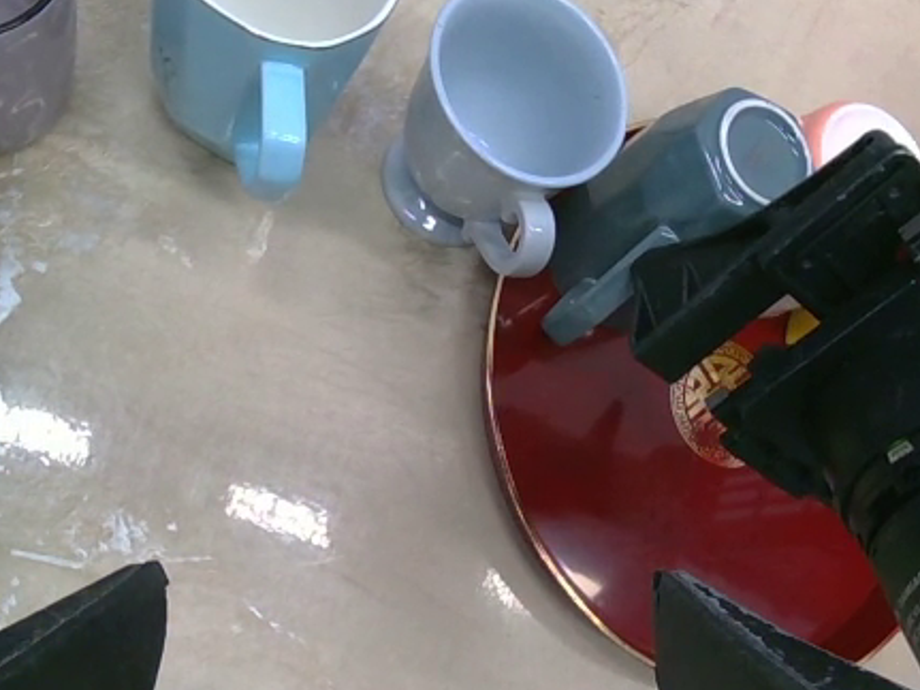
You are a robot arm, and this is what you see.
**After rotating this photo by 360 degrees, is the light blue mug at (267,24) to the right or left of the pale footed mug at (513,99)?**
Left.

**If the picture were mirrored horizontally, on which side of the pale footed mug at (513,99) would the light blue mug at (267,24) show up, left or right?**
Right.

